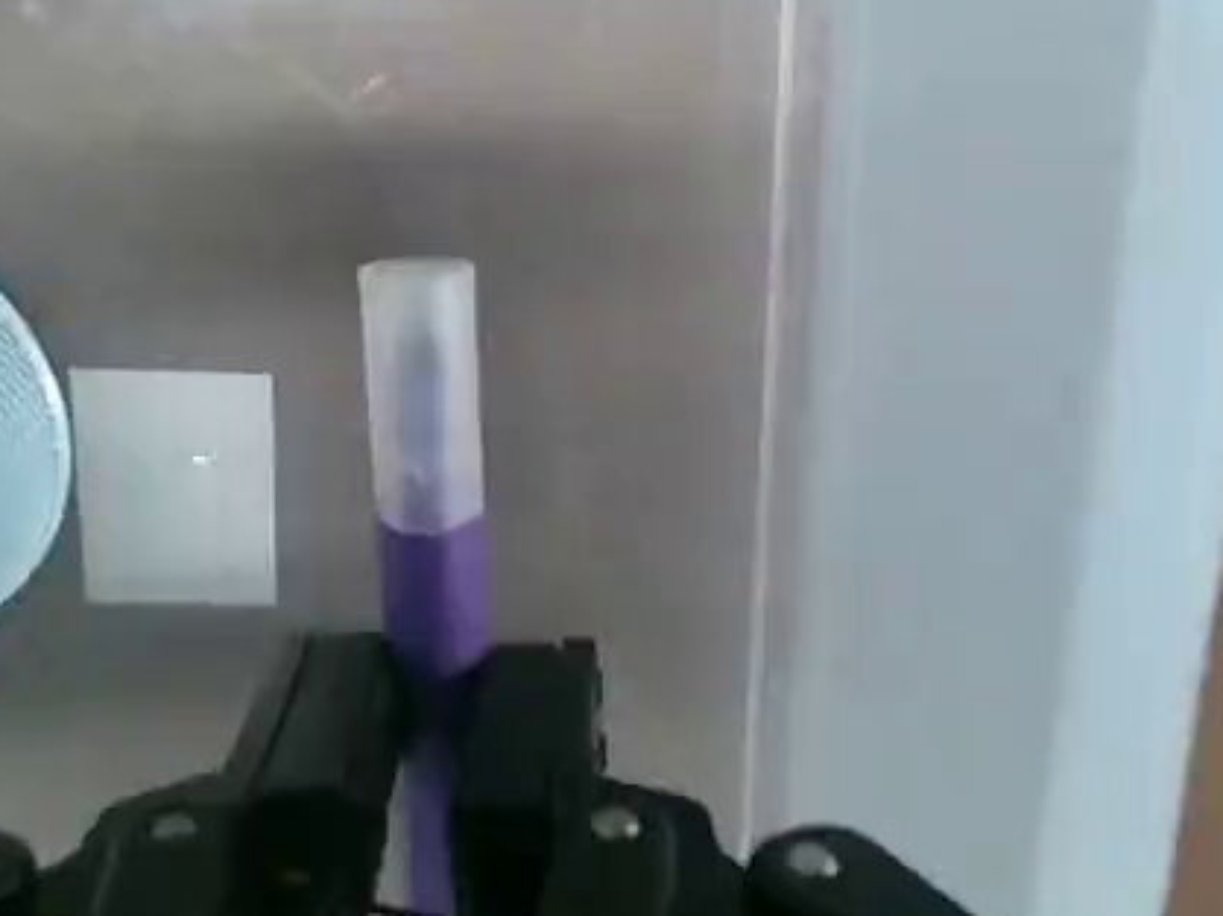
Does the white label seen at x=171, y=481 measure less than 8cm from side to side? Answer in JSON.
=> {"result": true}
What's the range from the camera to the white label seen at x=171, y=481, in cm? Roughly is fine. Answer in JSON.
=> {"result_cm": 20}
